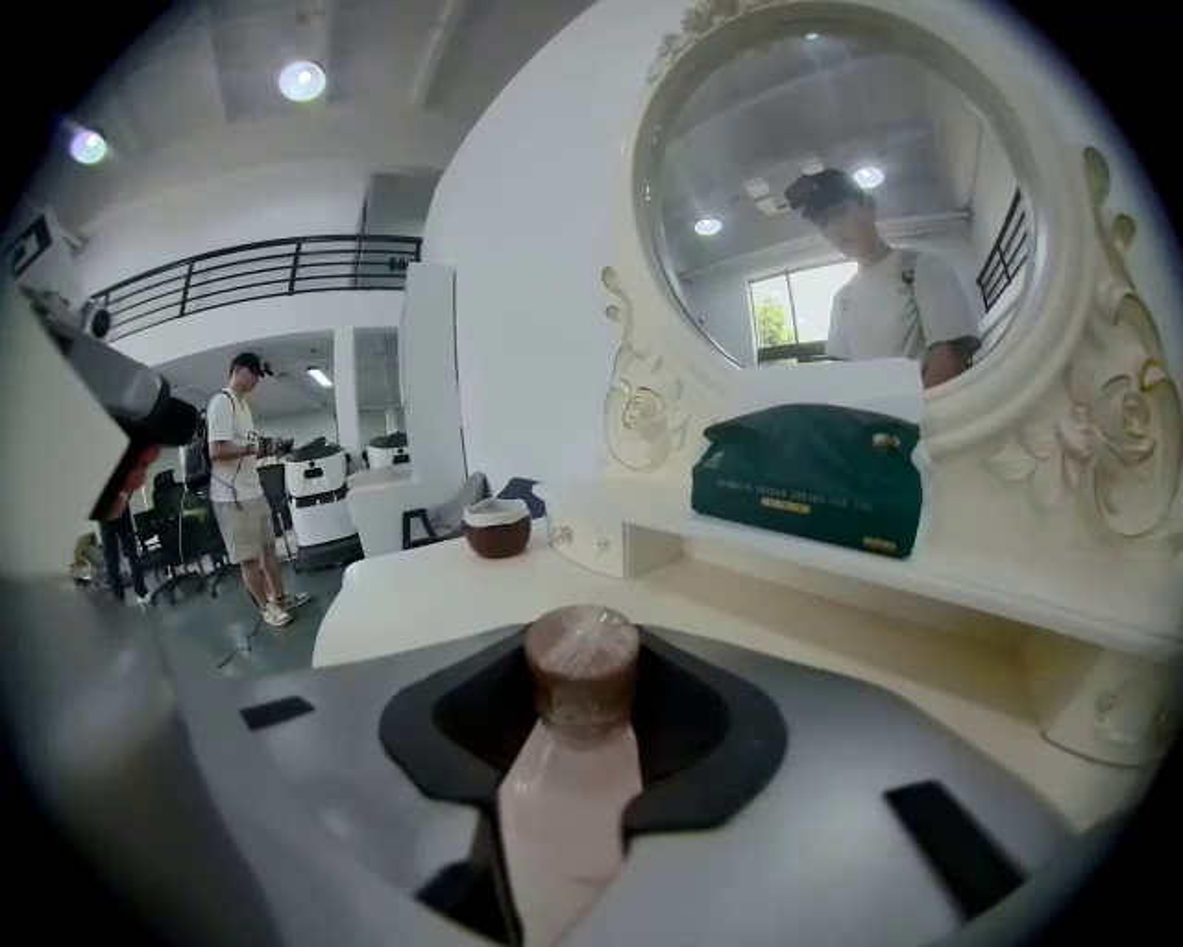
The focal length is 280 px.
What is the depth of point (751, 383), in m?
0.21
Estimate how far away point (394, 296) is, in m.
2.41
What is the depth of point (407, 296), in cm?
109.4
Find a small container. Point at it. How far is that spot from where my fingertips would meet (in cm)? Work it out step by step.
Where the fingertips would meet: at (575, 610), depth ≈ 10.7 cm
Small container: at (494, 524), depth ≈ 34.5 cm
Ahead = object depth − fingertip depth = 34.5 − 10.7 = 23.8 cm
Right of the fingertips ≈ -11.9 cm
Down from the fingertips ≈ 0.5 cm
Straight-line distance = √(ahead² + right² + down²) = √(23.8² + (-11.9)² + 0.5²) = 26.6 cm
